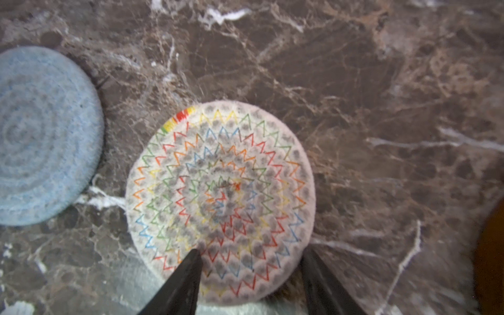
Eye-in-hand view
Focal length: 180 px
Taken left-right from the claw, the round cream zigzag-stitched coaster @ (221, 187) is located 0.015 m to the left.
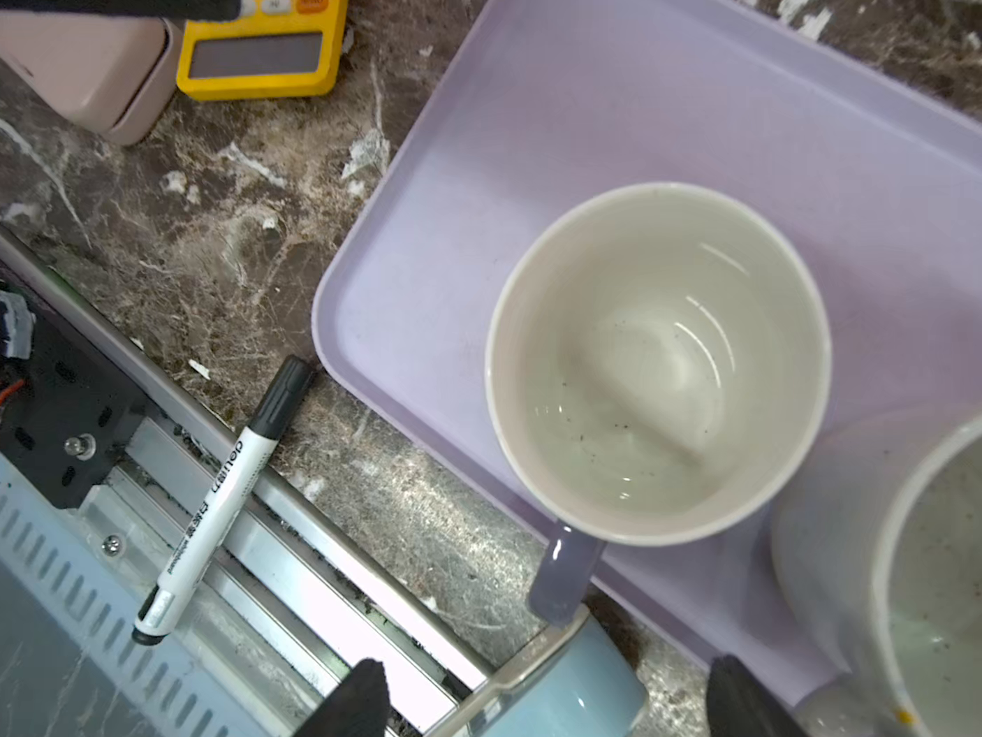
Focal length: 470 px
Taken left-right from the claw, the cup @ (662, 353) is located 0.054 m to the right.
